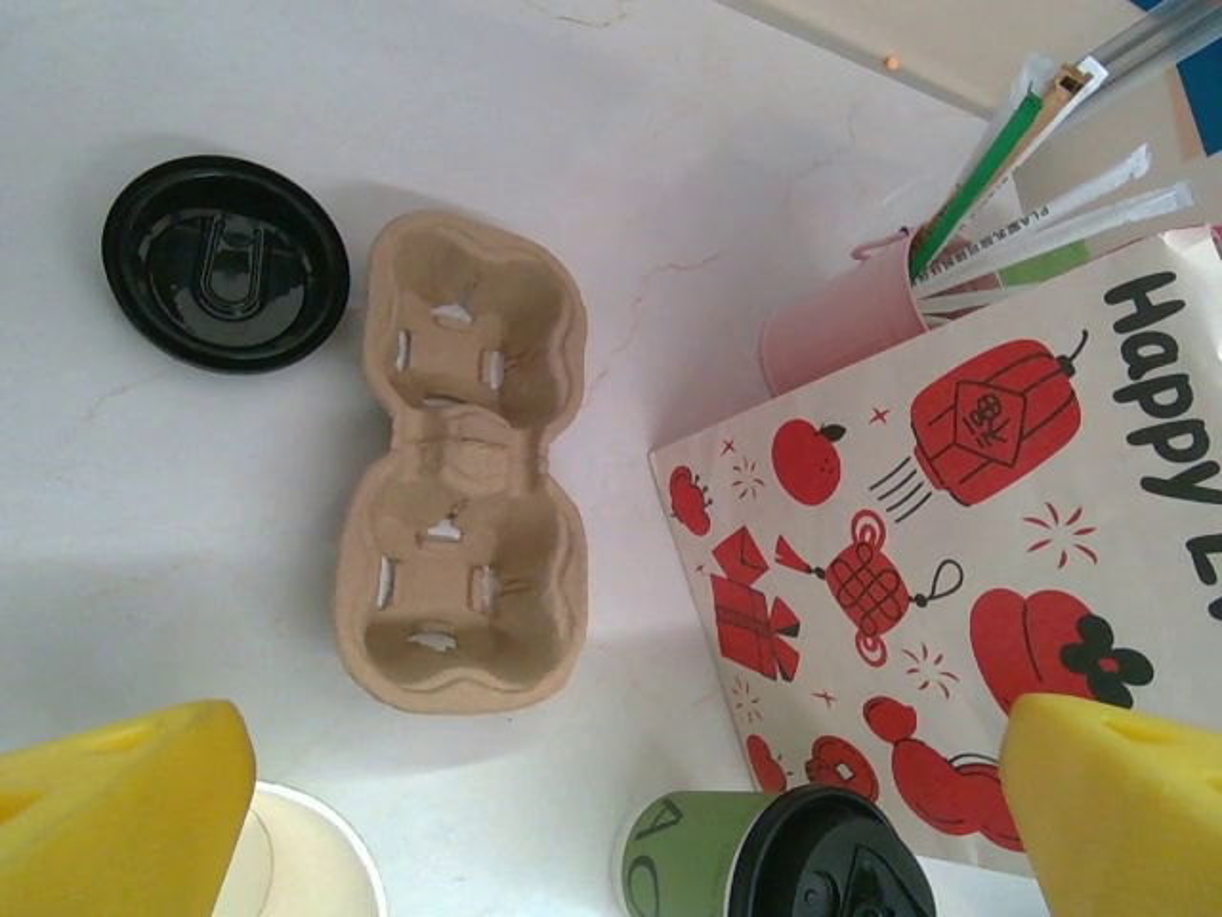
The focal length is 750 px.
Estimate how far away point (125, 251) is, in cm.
28.2
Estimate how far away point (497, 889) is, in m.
0.316
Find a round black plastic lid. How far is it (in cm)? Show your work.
Position in the image: (226, 262)
Endpoints: (200, 366), (250, 163)
Size in the image = √((250 − 200)² + (366 − 163)²) = 209 px
Real size ≈ 8.8 cm
Distance = focal length × real size / size in the image = 750 × 8.8 / 209 = 31.6 cm
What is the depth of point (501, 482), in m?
0.321
